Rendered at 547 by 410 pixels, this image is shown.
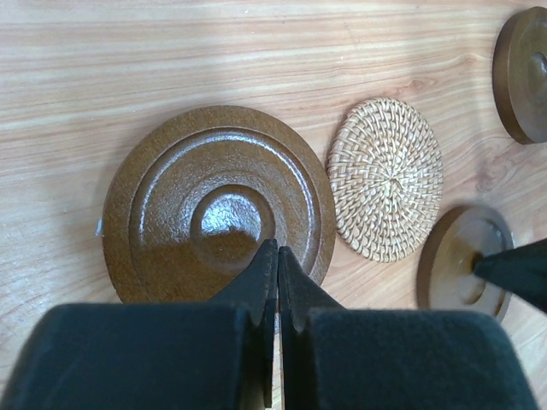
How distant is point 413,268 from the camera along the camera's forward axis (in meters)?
0.23

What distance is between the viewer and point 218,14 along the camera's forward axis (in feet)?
0.49

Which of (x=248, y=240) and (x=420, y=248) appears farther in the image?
(x=420, y=248)

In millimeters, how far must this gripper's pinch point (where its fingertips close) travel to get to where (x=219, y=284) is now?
30

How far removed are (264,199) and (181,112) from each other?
53mm

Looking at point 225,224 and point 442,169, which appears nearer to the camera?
point 225,224

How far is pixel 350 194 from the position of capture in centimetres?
19.0

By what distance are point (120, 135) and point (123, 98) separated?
15mm

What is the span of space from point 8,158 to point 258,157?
0.09m

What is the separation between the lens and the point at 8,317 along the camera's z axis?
11.9 centimetres

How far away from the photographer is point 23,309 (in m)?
0.12

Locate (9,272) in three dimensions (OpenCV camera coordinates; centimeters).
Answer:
(-9.7, 2.3, 11.8)

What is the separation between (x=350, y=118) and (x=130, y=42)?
113 millimetres

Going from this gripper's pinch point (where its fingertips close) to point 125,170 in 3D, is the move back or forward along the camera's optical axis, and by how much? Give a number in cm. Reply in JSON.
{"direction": "back", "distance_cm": 2.2}

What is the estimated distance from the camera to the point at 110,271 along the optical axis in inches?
4.92

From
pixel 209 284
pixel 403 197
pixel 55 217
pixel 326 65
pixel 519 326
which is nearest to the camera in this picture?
pixel 55 217

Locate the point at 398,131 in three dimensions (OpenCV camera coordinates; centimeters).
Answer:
(7.4, -4.8, 20.6)

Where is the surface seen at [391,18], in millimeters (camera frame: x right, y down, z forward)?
(69, -116, 202)

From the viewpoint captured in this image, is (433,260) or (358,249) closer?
(358,249)

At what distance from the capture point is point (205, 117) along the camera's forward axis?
140 mm

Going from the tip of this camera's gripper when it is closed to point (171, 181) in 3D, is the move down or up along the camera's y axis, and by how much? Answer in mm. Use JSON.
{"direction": "up", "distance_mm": 29}

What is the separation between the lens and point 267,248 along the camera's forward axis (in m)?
0.13

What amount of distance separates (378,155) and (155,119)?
0.414 ft

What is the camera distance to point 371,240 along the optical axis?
0.665ft

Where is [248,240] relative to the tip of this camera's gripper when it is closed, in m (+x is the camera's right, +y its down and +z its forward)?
(-0.013, -0.003, 0.007)

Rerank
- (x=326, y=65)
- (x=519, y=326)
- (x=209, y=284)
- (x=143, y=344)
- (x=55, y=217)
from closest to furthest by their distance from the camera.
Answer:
(x=143, y=344) < (x=55, y=217) < (x=209, y=284) < (x=326, y=65) < (x=519, y=326)

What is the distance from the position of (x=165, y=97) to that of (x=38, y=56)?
0.04 meters
